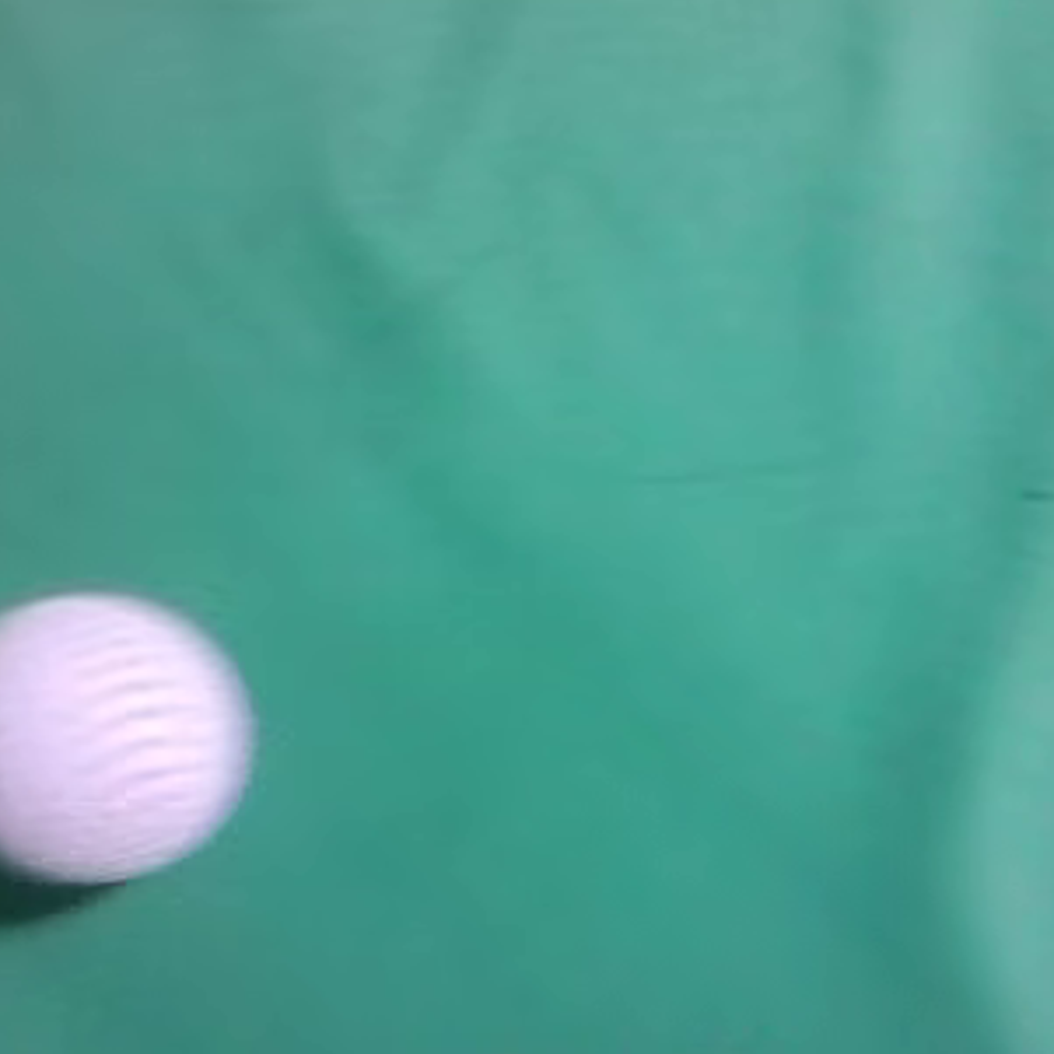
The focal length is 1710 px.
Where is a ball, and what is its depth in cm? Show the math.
Position in the image: (89, 712)
Edges: (91, 593), (91, 884)
Span in pixels = 884 - 593 = 291 px
True span ≈ 4.3 cm
Distance from the camera = focal length × true span / span in pixels = 1710 × 4.3 / 291 = 25.3 cm
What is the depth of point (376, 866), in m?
0.259
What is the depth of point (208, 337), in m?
0.270
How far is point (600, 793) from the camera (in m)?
0.257
